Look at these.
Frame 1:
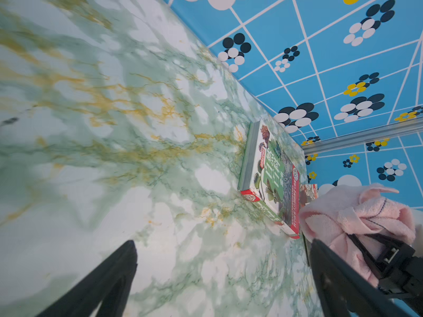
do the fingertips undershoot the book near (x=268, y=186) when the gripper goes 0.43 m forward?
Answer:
no
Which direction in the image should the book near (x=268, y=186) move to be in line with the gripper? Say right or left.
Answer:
left
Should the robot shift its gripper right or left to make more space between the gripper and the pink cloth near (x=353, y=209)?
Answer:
left
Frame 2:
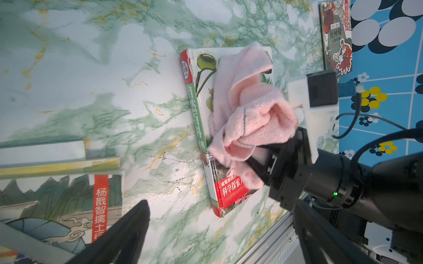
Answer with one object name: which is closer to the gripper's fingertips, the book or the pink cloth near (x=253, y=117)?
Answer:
pink cloth
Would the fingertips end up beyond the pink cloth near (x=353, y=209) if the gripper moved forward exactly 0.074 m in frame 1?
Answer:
no
